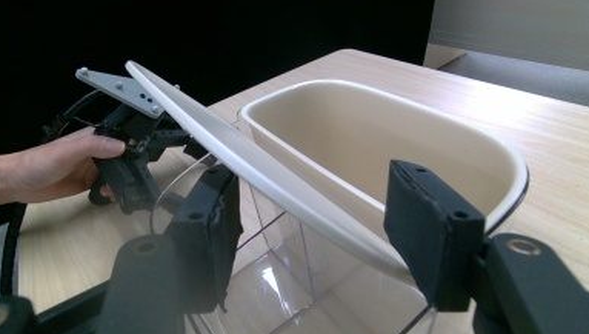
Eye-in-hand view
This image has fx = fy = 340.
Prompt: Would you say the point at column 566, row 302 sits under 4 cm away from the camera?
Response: No.

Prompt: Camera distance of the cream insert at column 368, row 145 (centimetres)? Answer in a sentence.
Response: The camera sees the cream insert at column 368, row 145 at a depth of 23.4 cm.

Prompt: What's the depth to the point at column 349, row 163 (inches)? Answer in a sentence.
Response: The distance between the lens and the point at column 349, row 163 is 10.1 in.

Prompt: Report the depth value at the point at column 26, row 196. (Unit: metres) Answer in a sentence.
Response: The point at column 26, row 196 has a depth from the camera of 0.325 m.

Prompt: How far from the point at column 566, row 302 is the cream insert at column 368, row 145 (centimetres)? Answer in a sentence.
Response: Measured in 3D, the distance from the cream insert at column 368, row 145 to the point at column 566, row 302 is 18.5 cm.

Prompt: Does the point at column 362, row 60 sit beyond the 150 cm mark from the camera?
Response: No.

